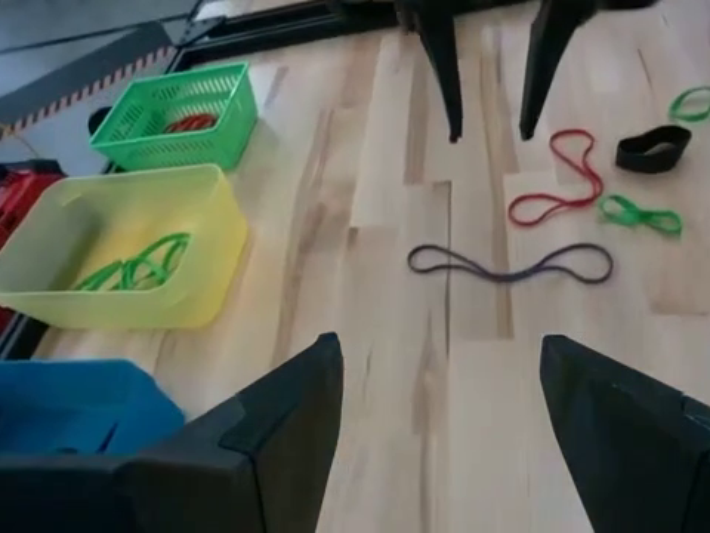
Estimate how far from the lens the blue bin at (x=19, y=406) is.
(A) 36.8cm
(B) 58.1cm
A
I need to know which of the green basket at (x=164, y=98) and the yellow basket at (x=98, y=216) is farther from the camera.
(A) the yellow basket
(B) the green basket
B
The yellow basket at (x=98, y=216) to the green basket at (x=164, y=98), how far?
(A) 17.0cm
(B) 9.0cm
(C) 32.1cm
(D) 60.6cm
A
Report the longest visible dimension of the yellow basket at (x=98, y=216).
(A) 12.8cm
(B) 19.4cm
(C) 8.5cm
B
